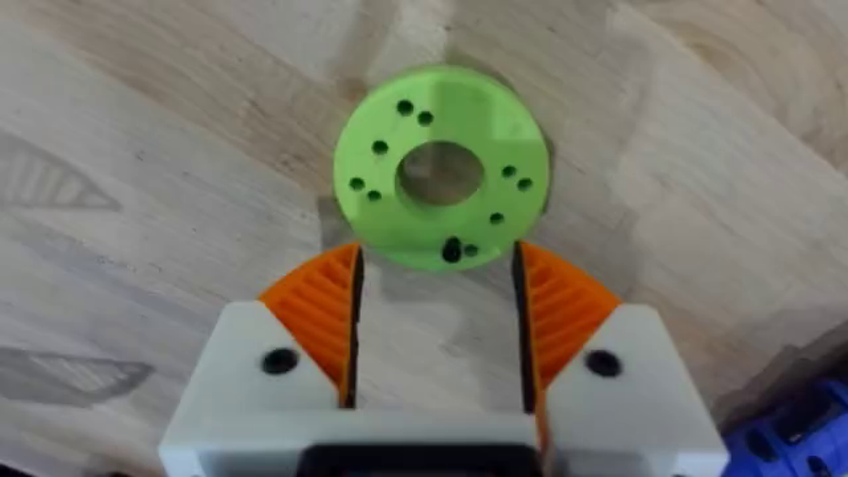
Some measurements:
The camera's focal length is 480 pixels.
Q1. Tell me how far into the scene the green disc sits, measured from the camera. Use inches.
A1. 7.2 inches.

Q2. How about the green disc, does it exceed 2.6 inches across?
A2. Yes.

